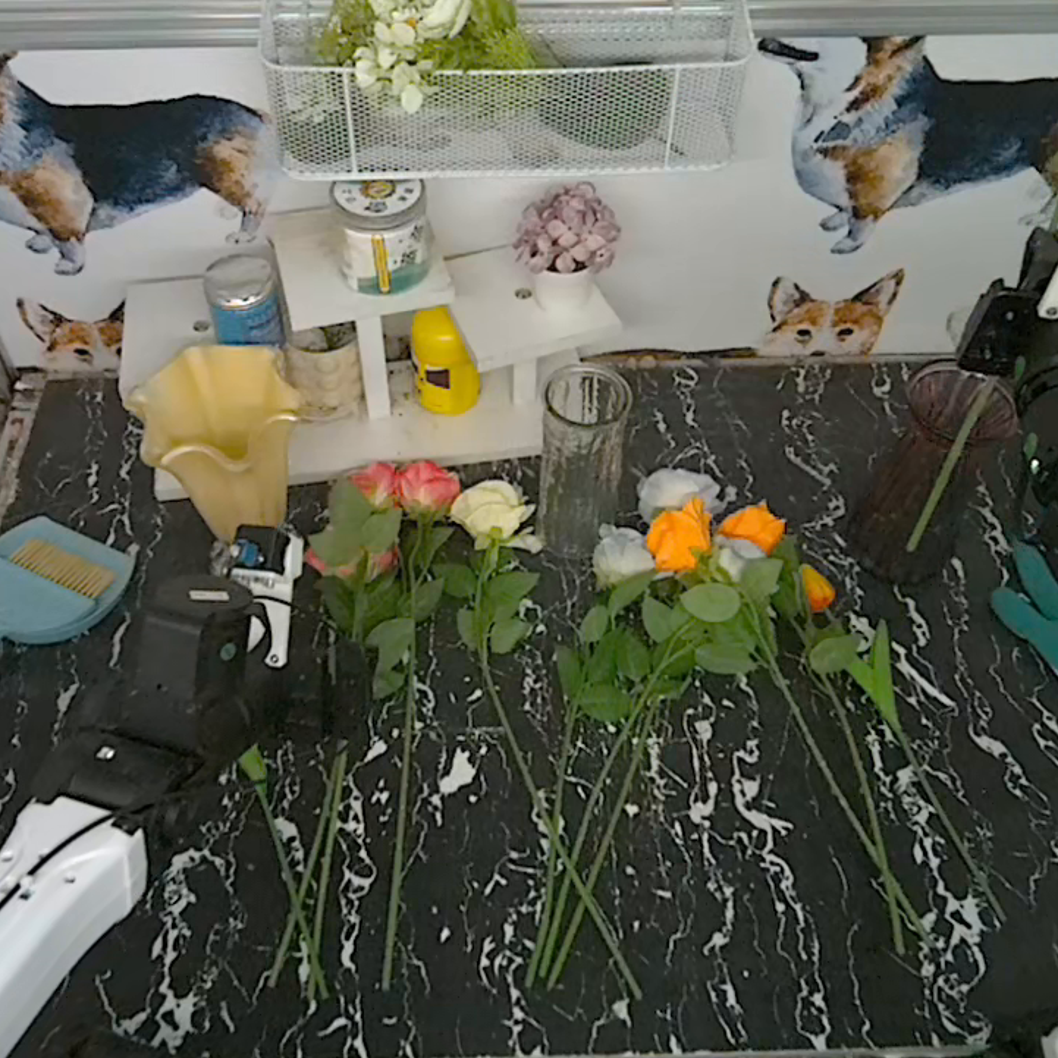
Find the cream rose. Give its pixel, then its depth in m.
(492, 518), 1.059 m
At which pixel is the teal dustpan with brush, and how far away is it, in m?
(37, 580), 1.052 m
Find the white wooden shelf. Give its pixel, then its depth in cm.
(451, 367), 111.2 cm
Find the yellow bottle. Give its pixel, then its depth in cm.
(449, 376), 112.2 cm
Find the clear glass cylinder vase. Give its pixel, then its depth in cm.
(584, 421), 94.1 cm
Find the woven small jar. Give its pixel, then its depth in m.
(325, 363), 1.137 m
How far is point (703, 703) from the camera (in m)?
0.974
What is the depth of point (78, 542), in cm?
109.7
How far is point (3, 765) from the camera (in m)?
0.944
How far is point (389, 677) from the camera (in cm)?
98.9
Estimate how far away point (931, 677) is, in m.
0.989
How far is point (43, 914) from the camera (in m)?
0.510
